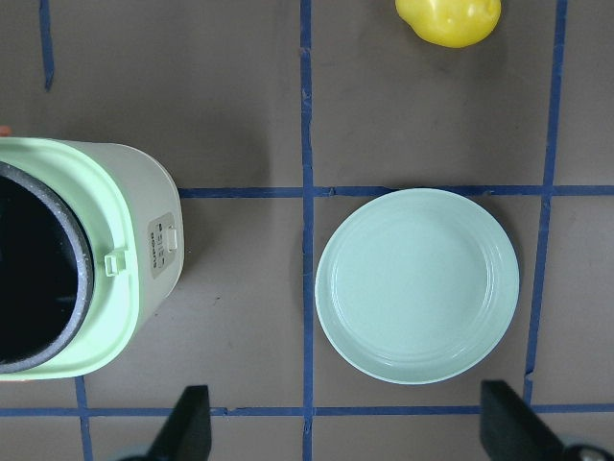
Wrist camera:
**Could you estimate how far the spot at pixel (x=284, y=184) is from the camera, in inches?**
Roughly 17.5 inches.

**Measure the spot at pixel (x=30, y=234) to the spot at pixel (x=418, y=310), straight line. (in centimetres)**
Best guess: 37.1 centimetres.

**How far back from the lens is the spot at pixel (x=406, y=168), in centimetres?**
Somewhere near 44.2 centimetres.

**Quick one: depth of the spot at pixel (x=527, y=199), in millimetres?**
448 millimetres or so.

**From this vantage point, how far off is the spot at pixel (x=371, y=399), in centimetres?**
Approximately 48.7 centimetres.

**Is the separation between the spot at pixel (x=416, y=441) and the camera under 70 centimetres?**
yes

